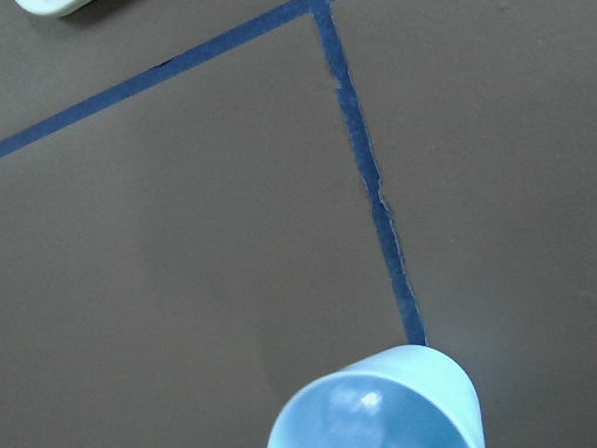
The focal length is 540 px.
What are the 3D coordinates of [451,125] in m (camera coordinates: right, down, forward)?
(0.071, -0.046, 0.246)

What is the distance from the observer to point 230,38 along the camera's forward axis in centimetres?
28.9

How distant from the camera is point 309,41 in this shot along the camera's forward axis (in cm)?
27.2

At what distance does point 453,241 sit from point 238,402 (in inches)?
5.67

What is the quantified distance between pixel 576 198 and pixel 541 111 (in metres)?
0.041

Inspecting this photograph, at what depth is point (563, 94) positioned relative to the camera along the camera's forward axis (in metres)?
0.228

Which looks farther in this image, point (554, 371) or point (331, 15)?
point (331, 15)

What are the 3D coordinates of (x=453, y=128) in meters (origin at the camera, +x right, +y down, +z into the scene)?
(0.072, -0.044, 0.246)

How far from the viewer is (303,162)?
0.275m

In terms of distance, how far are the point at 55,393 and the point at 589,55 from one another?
346 millimetres

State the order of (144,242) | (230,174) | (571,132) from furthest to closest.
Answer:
(144,242) → (230,174) → (571,132)

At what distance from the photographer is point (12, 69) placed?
0.349 meters

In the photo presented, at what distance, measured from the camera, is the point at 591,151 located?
22.4 centimetres

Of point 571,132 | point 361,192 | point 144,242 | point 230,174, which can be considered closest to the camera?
point 571,132

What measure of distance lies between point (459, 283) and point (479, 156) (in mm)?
59

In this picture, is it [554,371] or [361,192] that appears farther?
[361,192]

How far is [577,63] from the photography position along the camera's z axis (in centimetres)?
22.5

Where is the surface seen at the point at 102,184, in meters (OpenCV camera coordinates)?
(-0.115, -0.023, 0.324)

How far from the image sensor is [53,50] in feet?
1.102

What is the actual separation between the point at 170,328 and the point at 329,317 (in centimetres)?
9.5

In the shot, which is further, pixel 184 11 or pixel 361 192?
pixel 184 11

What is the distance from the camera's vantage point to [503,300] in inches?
9.43

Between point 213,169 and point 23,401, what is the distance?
0.655 ft
